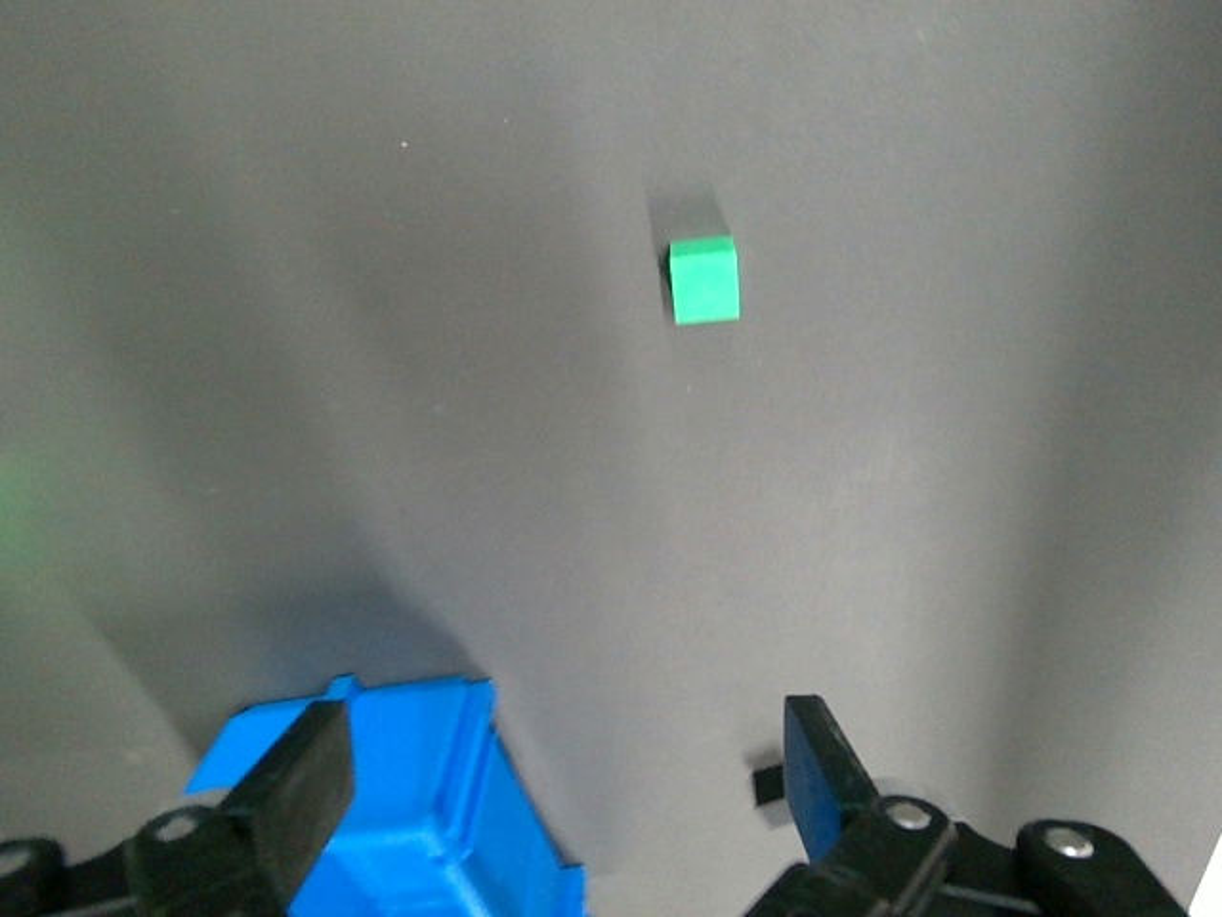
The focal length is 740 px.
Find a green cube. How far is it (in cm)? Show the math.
Pixel: (701, 266)
Edge pixels: (701, 239), (708, 321)
Size in pixels = sqrt((708 - 701)^2 + (321 - 239)^2) = 82 px
Physical size ≈ 4.3 cm
Depth = focal length * physical size / size in pixels = 740 * 4.3 / 82 = 38.8 cm
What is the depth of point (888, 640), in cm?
56.0
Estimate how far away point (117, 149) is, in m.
0.41
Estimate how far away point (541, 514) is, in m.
0.52
